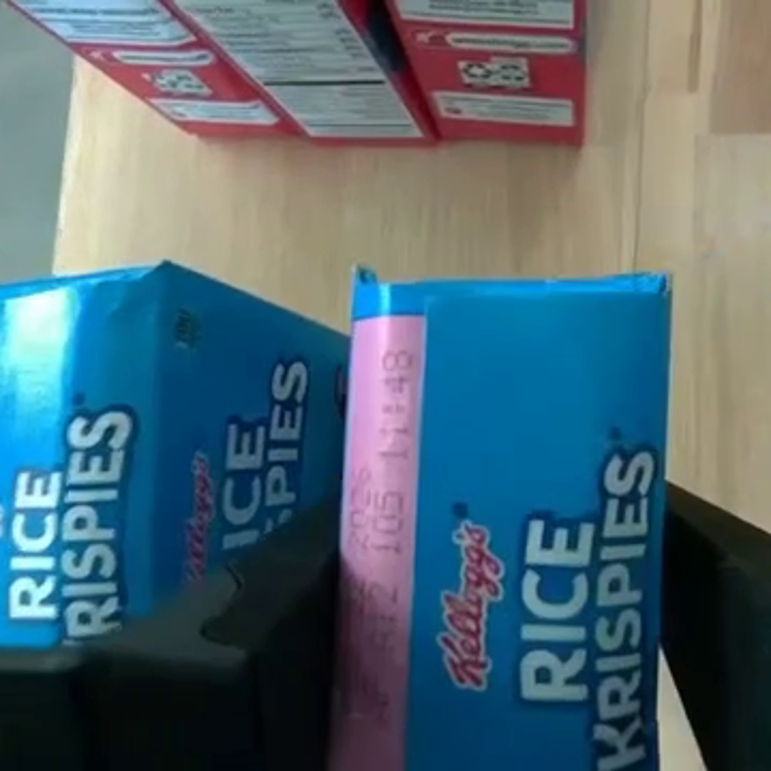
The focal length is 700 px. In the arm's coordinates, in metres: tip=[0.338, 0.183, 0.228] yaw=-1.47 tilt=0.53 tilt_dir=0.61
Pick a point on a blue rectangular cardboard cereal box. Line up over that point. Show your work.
Blue rectangular cardboard cereal box: at (508, 534)
Going straight down, the gripper lands at: (513, 512)
Offset right in the picture ≈ 0.007 m
Offset up in the picture ≈ 0.000 m
Picture right, in the arm's axes = (cos(yaw), sin(yaw)) = (cos(-1.47), sin(-1.47)) = (0.101, -0.995)
Picture up, in the arm's axes = (-sin(yaw), cos(yaw)) = (0.995, 0.101)
Move = offset right × picture right + offset up × picture up = 0.007 × (0.101, -0.995) + 0.000 × (0.995, 0.101) = (0.001, -0.007) m
New position = tip + move = (0.338, 0.183) + (0.001, -0.007) = (0.339, 0.176) m
Length of the move = √(0.001² + (-0.007)²) = 0.007 m
Lined up before the move (within 0.02 m)? 0.007 < 0.02, so yes
